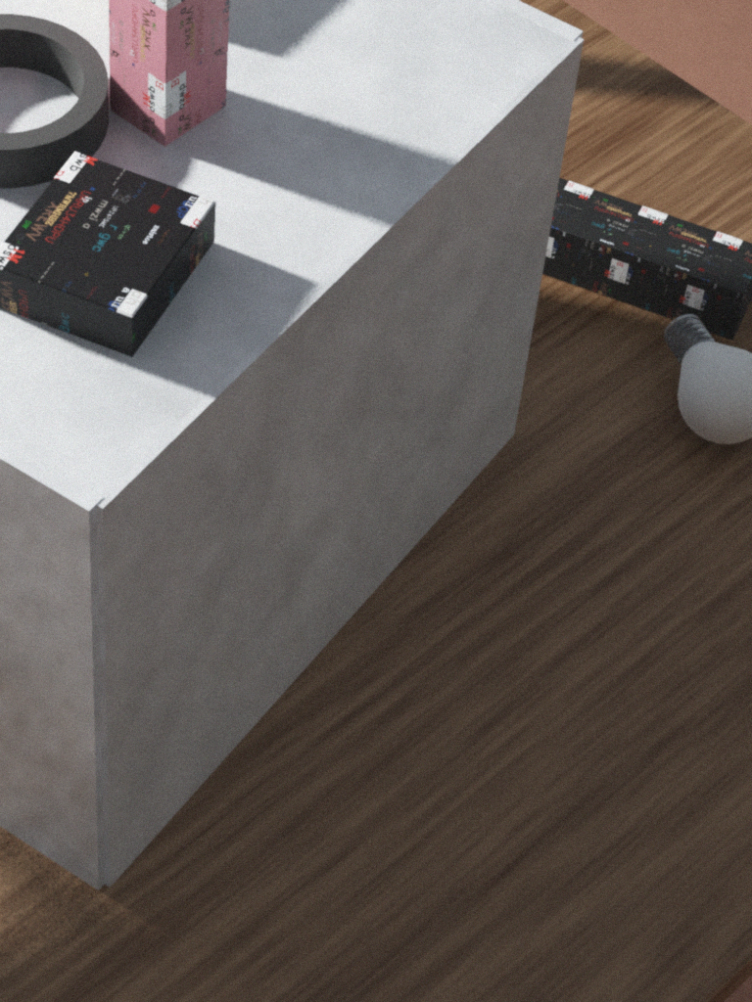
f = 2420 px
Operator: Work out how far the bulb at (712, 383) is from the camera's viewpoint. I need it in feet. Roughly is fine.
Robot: 5
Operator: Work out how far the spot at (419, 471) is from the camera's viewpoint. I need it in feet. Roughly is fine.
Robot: 4
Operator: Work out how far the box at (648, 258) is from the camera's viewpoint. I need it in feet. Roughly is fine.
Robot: 5
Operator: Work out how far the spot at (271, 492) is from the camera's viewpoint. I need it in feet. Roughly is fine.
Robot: 4
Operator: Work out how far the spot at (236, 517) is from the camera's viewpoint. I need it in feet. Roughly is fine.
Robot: 4
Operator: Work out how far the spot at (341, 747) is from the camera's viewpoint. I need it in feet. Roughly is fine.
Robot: 4
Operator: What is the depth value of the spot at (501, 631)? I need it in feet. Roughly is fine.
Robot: 5
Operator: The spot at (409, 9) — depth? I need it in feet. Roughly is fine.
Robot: 4
